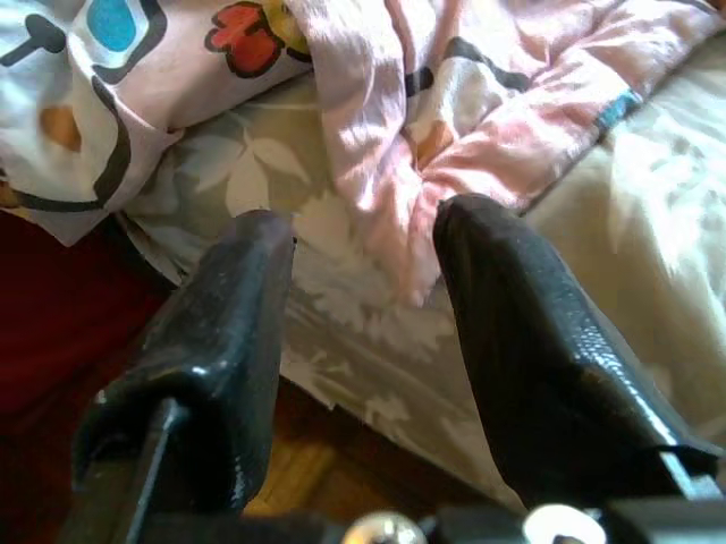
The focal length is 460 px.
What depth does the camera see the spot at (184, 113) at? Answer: 23.9 centimeters
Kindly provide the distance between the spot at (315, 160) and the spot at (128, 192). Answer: 12.3 centimeters
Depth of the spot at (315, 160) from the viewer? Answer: 22.2 centimeters
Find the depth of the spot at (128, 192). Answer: 26.7 centimeters
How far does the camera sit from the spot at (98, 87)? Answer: 24.0 centimeters
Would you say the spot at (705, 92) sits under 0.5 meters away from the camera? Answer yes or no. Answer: Yes
